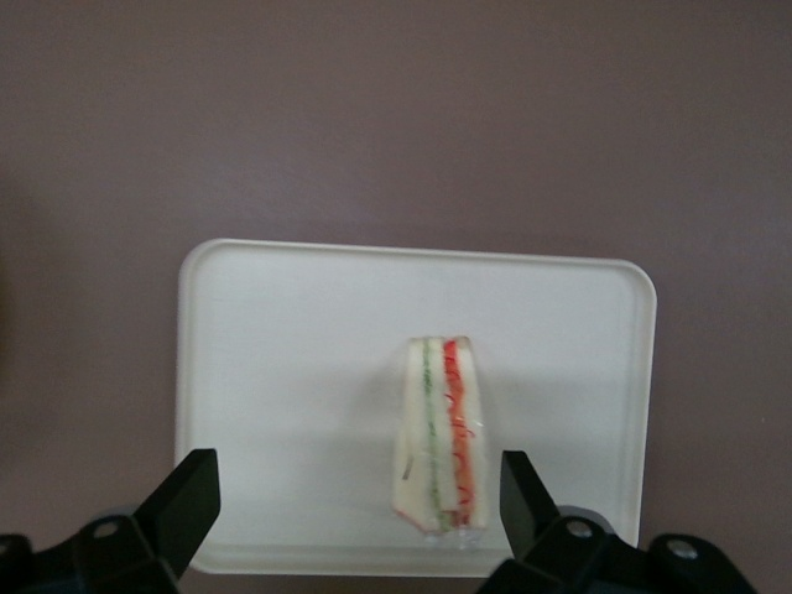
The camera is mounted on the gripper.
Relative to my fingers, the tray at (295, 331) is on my left.
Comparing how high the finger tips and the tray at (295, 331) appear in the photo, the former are lower.
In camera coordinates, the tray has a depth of 15.0 inches.
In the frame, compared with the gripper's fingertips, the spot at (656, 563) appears lower.
